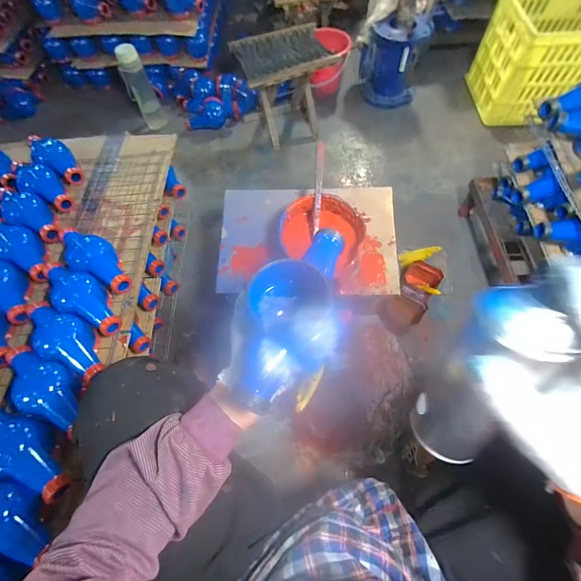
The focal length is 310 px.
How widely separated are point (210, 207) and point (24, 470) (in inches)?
31.97

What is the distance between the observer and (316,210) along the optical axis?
1.963ft

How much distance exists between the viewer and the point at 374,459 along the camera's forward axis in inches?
26.55

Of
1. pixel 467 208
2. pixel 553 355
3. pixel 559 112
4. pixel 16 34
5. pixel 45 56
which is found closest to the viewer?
pixel 553 355

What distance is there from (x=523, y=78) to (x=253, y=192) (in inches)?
39.86

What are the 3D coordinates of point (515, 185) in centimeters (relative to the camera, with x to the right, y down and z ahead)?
(56.0, -26.2, 77.4)

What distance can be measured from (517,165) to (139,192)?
0.94 metres

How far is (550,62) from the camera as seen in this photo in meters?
0.96

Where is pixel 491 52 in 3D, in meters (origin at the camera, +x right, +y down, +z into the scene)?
(0.707, -0.837, 1.093)

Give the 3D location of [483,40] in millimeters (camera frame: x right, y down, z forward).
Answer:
(707, -915, 1137)

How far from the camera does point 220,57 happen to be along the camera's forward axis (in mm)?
1450

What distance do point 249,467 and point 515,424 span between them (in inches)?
24.75

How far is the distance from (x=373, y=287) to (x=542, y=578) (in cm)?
44.2

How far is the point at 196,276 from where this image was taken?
97.9cm

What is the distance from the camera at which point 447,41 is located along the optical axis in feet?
3.97

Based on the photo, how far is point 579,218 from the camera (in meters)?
0.61

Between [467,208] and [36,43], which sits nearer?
[467,208]

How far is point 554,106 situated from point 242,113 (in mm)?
1006

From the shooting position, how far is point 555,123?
633mm

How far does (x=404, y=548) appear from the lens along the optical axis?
36.9 cm

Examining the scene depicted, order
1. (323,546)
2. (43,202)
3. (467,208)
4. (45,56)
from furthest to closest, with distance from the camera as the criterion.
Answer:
(45,56) > (467,208) > (43,202) > (323,546)

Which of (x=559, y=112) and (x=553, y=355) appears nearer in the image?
(x=553, y=355)

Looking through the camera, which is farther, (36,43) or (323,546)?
(36,43)
